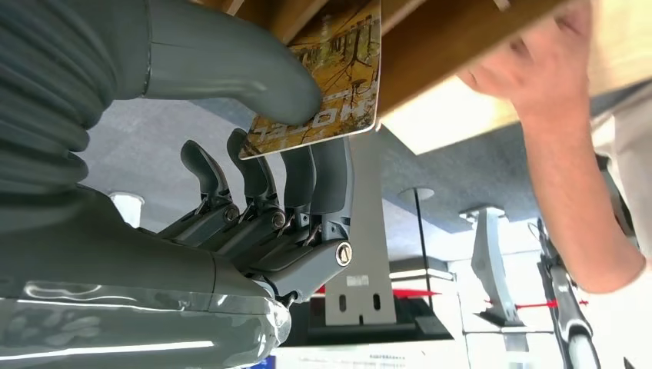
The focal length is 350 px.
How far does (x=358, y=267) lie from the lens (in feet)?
2.994

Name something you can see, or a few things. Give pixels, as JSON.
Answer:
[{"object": "card", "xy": [323, 85]}]
